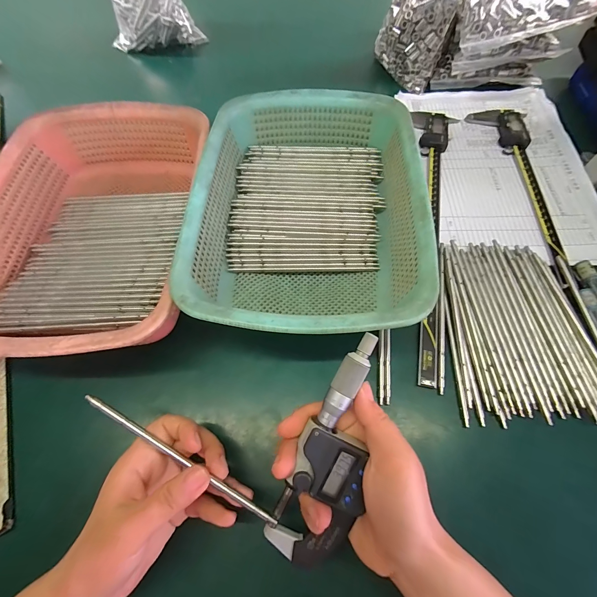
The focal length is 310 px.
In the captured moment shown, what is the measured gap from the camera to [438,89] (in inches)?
18.00

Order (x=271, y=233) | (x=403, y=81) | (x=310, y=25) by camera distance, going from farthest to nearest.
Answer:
(x=310, y=25)
(x=403, y=81)
(x=271, y=233)

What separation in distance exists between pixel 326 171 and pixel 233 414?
0.29 m

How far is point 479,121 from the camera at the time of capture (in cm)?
42.6

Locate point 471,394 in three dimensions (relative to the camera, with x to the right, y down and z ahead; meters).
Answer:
(0.156, 0.087, 0.279)

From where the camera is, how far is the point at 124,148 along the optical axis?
39.5 centimetres

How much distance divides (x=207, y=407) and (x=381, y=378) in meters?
0.16

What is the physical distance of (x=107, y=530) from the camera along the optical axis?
0.610ft

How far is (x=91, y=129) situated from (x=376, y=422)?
444 mm

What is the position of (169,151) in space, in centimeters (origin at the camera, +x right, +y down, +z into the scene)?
(-16.8, -19.0, 40.1)

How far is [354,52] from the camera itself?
0.87 m

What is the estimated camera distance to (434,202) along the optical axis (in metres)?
0.37

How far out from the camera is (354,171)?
37.2 cm

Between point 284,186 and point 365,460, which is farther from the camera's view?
point 284,186

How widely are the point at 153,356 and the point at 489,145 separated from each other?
0.48 metres

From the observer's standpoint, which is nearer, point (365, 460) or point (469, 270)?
point (365, 460)

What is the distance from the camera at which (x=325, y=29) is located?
2.740 ft

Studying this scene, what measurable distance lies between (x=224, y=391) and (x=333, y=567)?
0.527ft

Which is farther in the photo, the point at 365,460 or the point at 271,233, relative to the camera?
the point at 271,233

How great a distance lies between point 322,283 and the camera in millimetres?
336

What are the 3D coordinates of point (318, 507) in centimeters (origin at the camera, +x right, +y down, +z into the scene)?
(1.3, 13.3, 19.6)

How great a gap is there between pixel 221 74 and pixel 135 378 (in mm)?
891

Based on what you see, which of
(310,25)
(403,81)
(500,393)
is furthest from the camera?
(310,25)
